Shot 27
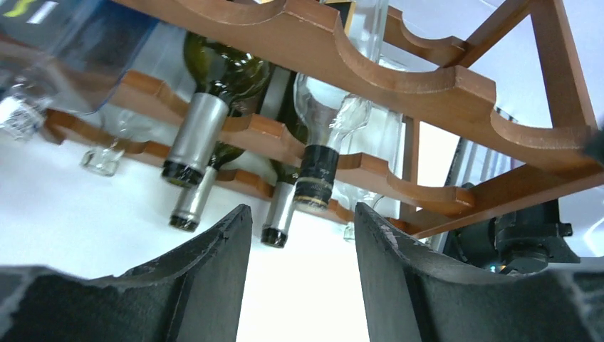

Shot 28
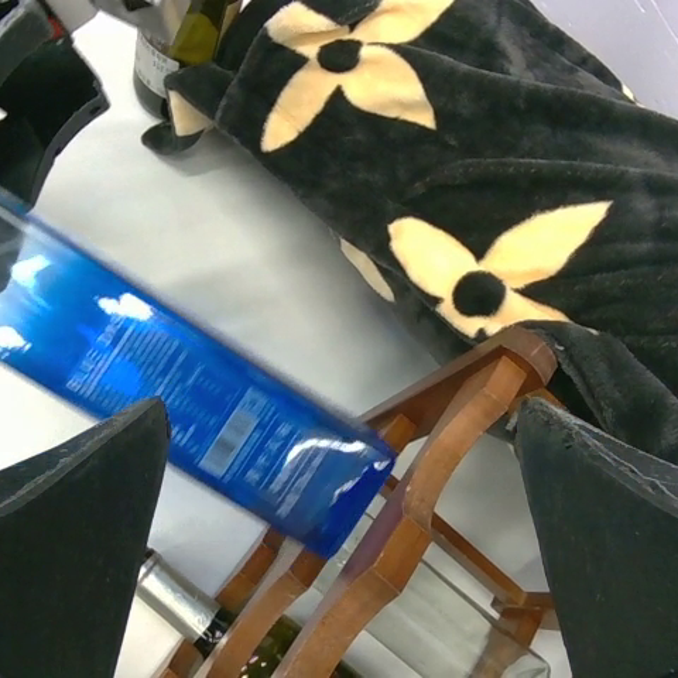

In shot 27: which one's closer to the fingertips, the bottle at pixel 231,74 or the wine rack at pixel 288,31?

The wine rack.

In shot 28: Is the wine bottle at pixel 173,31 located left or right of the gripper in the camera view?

Left.

